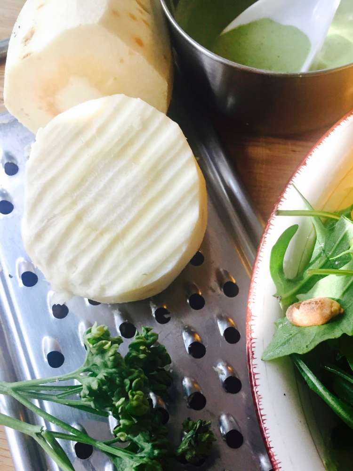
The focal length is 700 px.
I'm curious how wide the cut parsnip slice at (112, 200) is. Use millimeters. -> Approx. 58 mm.
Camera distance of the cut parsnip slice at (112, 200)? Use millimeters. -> Approx. 198 mm.
